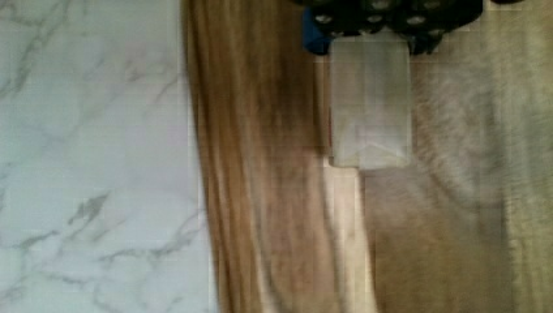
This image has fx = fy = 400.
distance from camera to the point at (202, 171)? -> The point at (202, 171) sits about 25.0 centimeters away.
If I'm looking through this camera, how far away is the point at (65, 41)? -> Estimated at 26.9 centimeters.
Can you tell how far the point at (131, 89) is from the camera? -> Around 26.1 centimeters.
The point at (136, 294) is less than 10 centimeters from camera, true? Return a boolean. -> false
Farther one, the point at (219, 134) or the point at (1, 271)? -> Probably the point at (1, 271).
Any idea how far the point at (131, 89) is from the point at (29, 47)? -> Close to 8.1 centimeters.
Tell me the distance between the camera and the point at (29, 47). -> About 27.4 centimeters.
